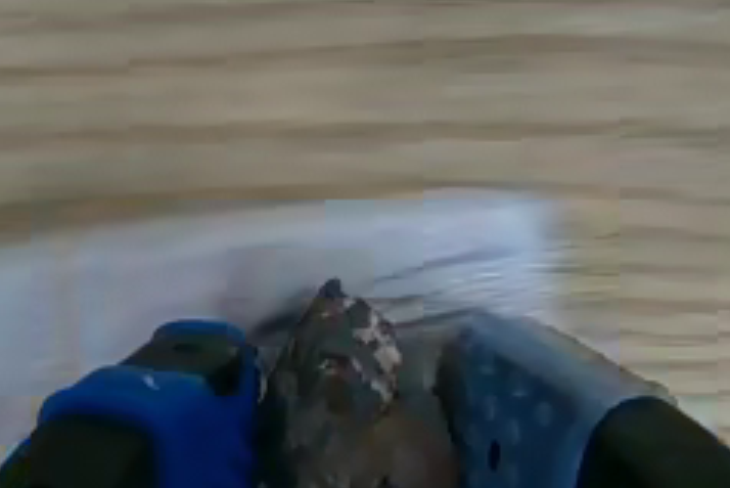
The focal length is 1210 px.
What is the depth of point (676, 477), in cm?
10.9
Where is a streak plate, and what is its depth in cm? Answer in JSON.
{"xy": [50, 305], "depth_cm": 12.8}
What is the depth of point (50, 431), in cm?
11.8
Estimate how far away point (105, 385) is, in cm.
12.5
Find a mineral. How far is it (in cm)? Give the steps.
Location: (335, 415)
Endpoints: (259, 439), (455, 451)
Size in pixels = √((455 - 259)² + (451 - 439)²) = 196 px
Real size ≈ 2.3 cm
Depth = focal length · real size / size in pixels = 1210 · 2.3 / 196 = 14.2 cm
